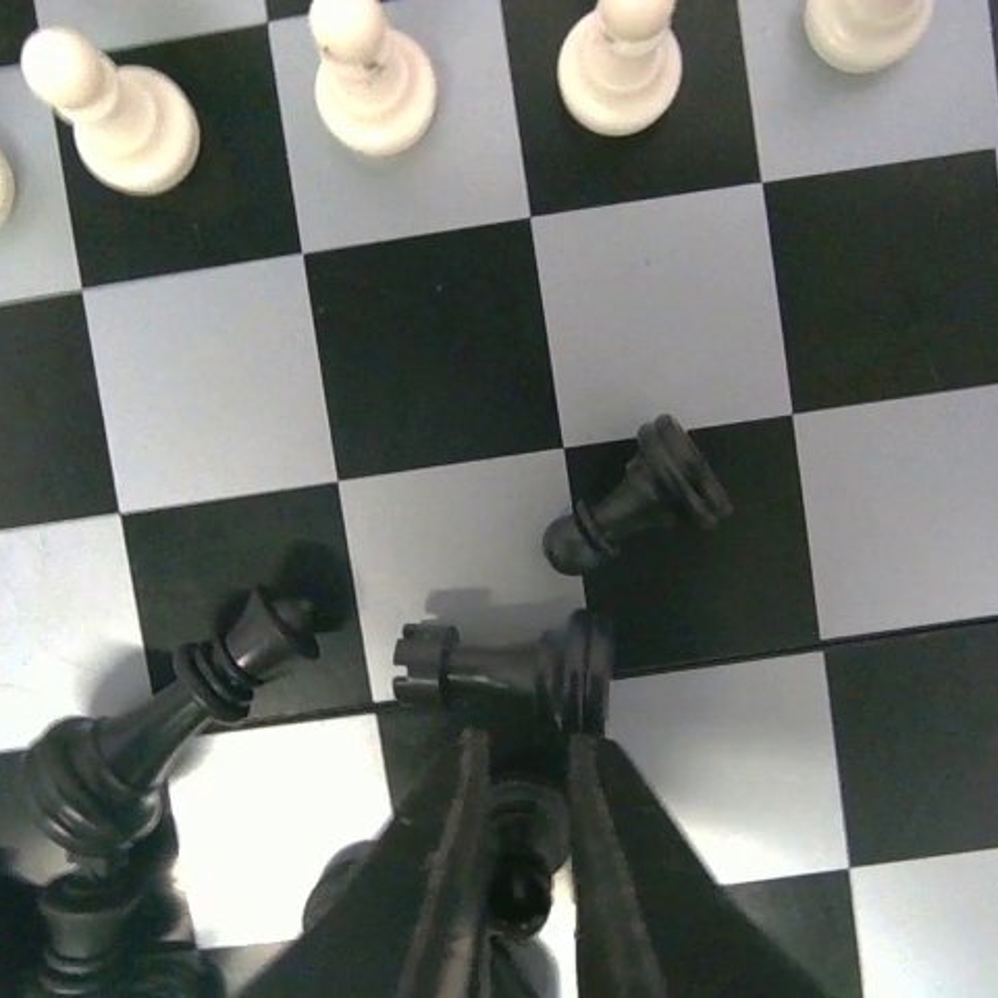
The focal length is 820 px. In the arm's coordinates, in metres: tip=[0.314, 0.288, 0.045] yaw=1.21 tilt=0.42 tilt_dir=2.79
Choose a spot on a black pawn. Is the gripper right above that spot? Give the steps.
Black pawn: pixel (668, 487)
Going straight down, the gripper lands at: (528, 735)
Error right in the picture ≈ 0.017 m
Error up in the picture ≈ 0.034 m
Picture right, in the arm's axes = (cos(yaw), sin(yaw)) = (cos(1.21), sin(1.21)) = (0.353, 0.936)
Picture up, in the arm's axes = (-sin(yaw), cos(yaw)) = (-0.936, 0.353)
Move = error right × picture right + error up × picture up = 0.017 × (0.353, 0.936) + 0.034 × (-0.936, 0.353) = (-0.026, 0.028) m
Target = tip + move = (0.314, 0.288) + (-0.026, 0.028) = (0.288, 0.316) m
Distance to move = √((-0.026)² + 0.028²) = 0.038 m
Lined up (within 0.02 m)? 0.038 ≥ 0.02, so no
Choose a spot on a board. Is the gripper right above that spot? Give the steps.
Board: pixel (317, 373)
Going straight down, the gripper lands at: (528, 735)
Error right in the picture ≈ -0.029 m
Error up in the picture ≈ 0.050 m
Picture right, in the arm's axes = (cos(yaw), sin(yaw)) = (cos(1.21), sin(1.21)) = (0.353, 0.936)
Picture up, in the arm's axes = (-sin(yaw), cos(yaw)) = (-0.936, 0.353)
Move = error right × picture right + error up × picture up = -0.029 × (0.353, 0.936) + 0.050 × (-0.936, 0.353) = (-0.057, -0.009) m
Target = tip + move = (0.314, 0.288) + (-0.057, -0.009) = (0.257, 0.279) m
Distance to move = √((-0.057)² + (-0.009)²) = 0.058 m
Lined up (within 0.02 m)? 0.058 ≥ 0.02, so no
